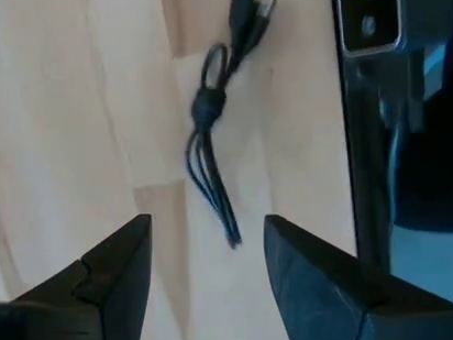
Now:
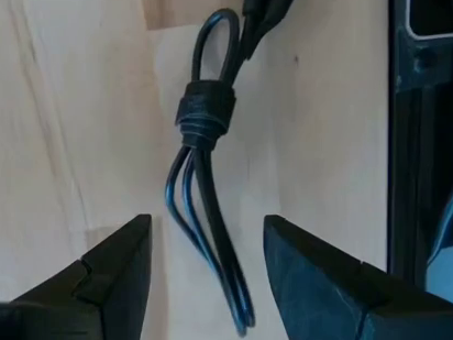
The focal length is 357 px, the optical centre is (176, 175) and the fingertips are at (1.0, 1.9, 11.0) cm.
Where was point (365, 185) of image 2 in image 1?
[330, 161]
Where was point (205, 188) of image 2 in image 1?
[208, 156]
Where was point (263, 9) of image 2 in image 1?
[242, 42]
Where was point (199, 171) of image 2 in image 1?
[204, 144]
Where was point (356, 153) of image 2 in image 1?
[321, 137]
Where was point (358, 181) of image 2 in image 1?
[325, 158]
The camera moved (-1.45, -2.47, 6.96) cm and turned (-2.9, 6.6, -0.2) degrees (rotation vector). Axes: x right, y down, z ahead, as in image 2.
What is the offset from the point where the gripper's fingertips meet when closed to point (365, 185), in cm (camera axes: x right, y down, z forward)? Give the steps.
Match in image 1: (330, 161)
Lens distortion: small
With the camera's turn undone = (330, 161) rotated by (2.9, -6.6, 0.2) degrees = (284, 144)
Shift in x = 284 - 365 = -81 px
Pixels from centre = 284 - 176 = 108 px
Depth = (focal length * move right - pixels from centre * move ahead) / shift = (357 * (-1.45) - 108 * 6.96) / (-81) = (-517.65 - 751.68) / (-81) = -1269.33 / (-81) = 15.7 cm
Right of the camera = (x - centre x) * depth / focal length = (365 - 176) * 15.7 / 357 = 8.3 cm
Down from the camera = (y - centre y) * depth / focal length = (185 - 175) * 15.7 / 357 = 0.4 cm
Offset = (right, down, depth) - fingertips = (8.3, 0.4, 15.7) - (1.0, 1.9, 11.0) = (7.3, -1.5, 4.7) cm
Between the fingers? no
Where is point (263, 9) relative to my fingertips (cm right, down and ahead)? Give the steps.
Match in image 1: (242, 42)
Lens distortion: small
With the camera's turn undone = (242, 42) rotated by (2.9, -6.6, 0.2) degrees = (202, 23)
Shift in x = 202 - 263 = -61 px
Pixels from centre = 202 - 176 = 26 px
Depth = (focal length * move right - pixels from centre * move ahead) / shift = (357 * (-1.45) - 26 * 6.96) / (-61) = (-517.65 - 180.96) / (-61) = -698.61 / (-61) = 11.5 cm
Right of the camera = (x - centre x) * depth / focal length = (263 - 176) * 11.5 / 357 = 2.8 cm
Down from the camera = (y - centre y) * depth / focal length = (9 - 175) * 11.5 / 357 = -5.3 cm
Offset = (right, down, depth) - fingertips = (2.8, -5.3, 11.5) - (1.0, 1.9, 11.0) = (1.8, -7.2, 0.5) cm
Between the fingers? no
